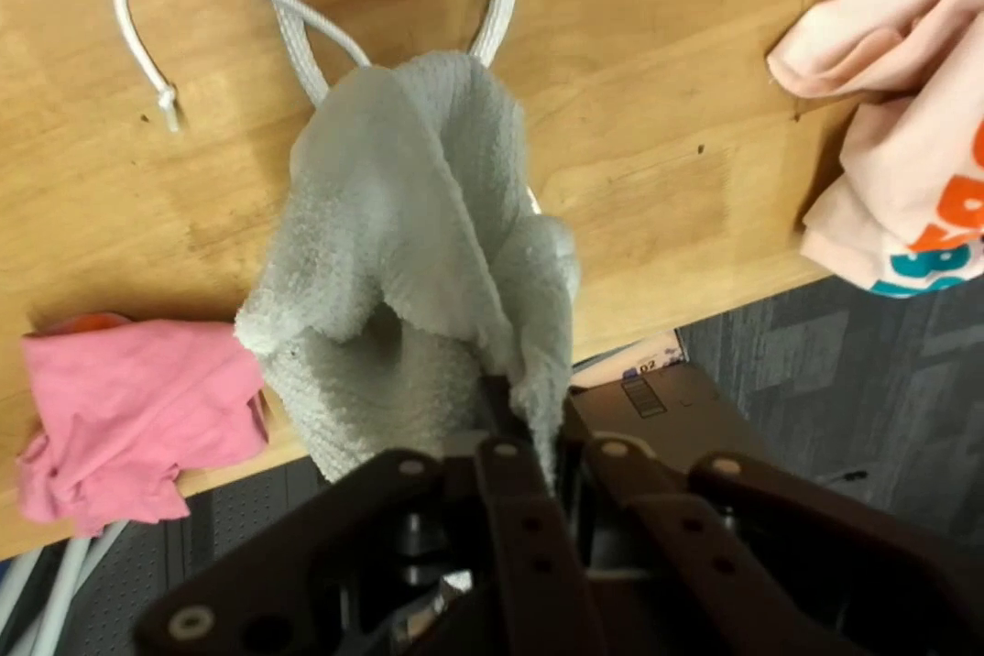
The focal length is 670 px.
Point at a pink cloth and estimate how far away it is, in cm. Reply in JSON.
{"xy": [147, 387], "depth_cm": 42.8}
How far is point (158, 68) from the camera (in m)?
0.366
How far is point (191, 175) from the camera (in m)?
0.404
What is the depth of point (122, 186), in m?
0.401
